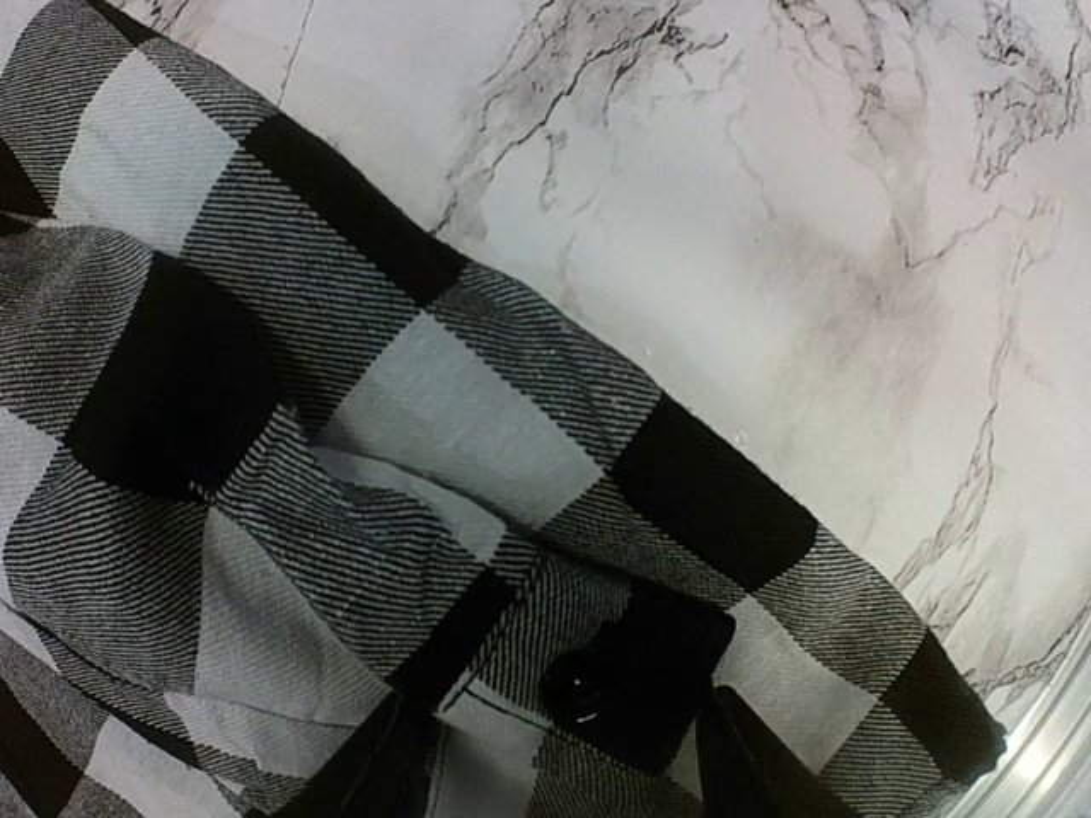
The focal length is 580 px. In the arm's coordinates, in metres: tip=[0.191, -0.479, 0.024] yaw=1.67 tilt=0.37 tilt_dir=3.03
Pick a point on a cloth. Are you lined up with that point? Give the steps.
Cloth: pixel (365, 541)
Where the gripper would land: (561, 719)
Error right in the image ≈ -0.026 m
Error up in the image ≈ 0.039 m
Image right, in the arm's axes = (cos(yaw), sin(yaw)) = (cos(1.67), sin(1.67)) = (-0.099, 0.995)
Image up, in the arm's axes = (-sin(yaw), cos(yaw)) = (-0.995, -0.099)
Move = error right × image right + error up × image up = -0.026 × (-0.099, 0.995) + 0.039 × (-0.995, -0.099) = (-0.036, -0.030) m
Target = tip + move = (0.191, -0.479) + (-0.036, -0.030) = (0.155, -0.509) m
Length of the move = √((-0.036)² + (-0.030)²) = 0.047 m
Lined up (within 0.02 m)? 0.047 ≥ 0.02, so no
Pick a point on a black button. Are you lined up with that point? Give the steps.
Black button: pixel (577, 680)
Where the gripper would land: (561, 719)
Error right in the image ≈ 0.001 m
Error up in the image ≈ 0.015 m
Image right, in the arm's axes = (cos(yaw), sin(yaw)) = (cos(1.67), sin(1.67)) = (-0.099, 0.995)
Image up, in the arm's axes = (-sin(yaw), cos(yaw)) = (-0.995, -0.099)
Move = error right × image right + error up × image up = 0.001 × (-0.099, 0.995) + 0.015 × (-0.995, -0.099) = (-0.015, 0.000) m
Target = tip + move = (0.191, -0.479) + (-0.015, 0.000) = (0.176, -0.479) m
Length of the move = √((-0.015)² + 0.000²) = 0.015 m
Lined up (within 0.02 m)? 0.015 < 0.02, so yes
